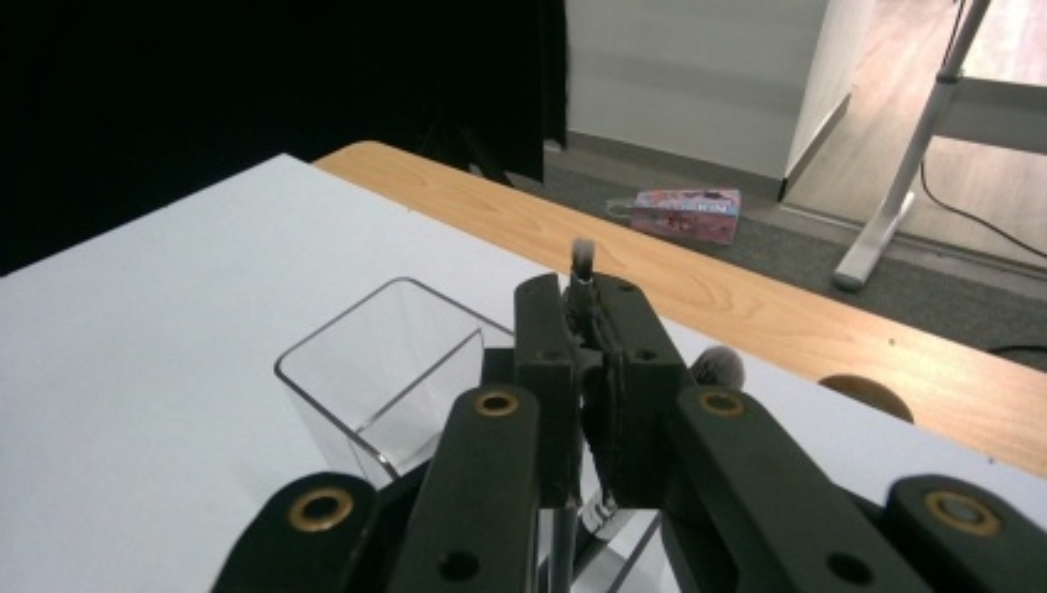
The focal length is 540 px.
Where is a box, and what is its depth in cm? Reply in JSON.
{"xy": [692, 216], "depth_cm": 139.2}
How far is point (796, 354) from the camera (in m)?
0.324
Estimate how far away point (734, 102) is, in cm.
147.8
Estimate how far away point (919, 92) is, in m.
2.068
